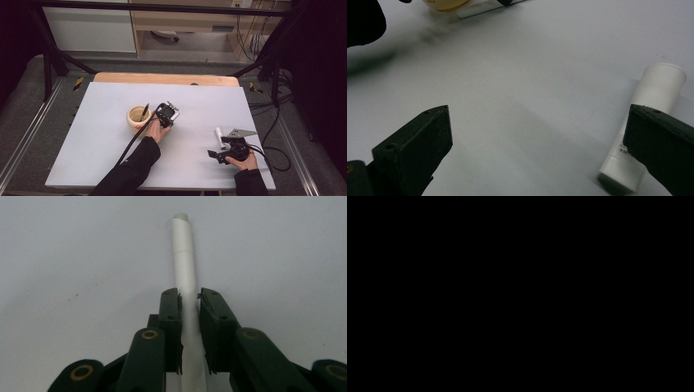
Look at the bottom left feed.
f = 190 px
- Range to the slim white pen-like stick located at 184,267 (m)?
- 0.099 m
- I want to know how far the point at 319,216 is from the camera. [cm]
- 12.6 cm
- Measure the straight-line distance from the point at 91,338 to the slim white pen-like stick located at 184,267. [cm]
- 7.3 cm
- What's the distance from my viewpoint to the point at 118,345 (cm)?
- 11.7 cm
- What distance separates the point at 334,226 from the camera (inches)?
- 4.8 in
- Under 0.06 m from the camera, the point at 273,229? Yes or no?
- no
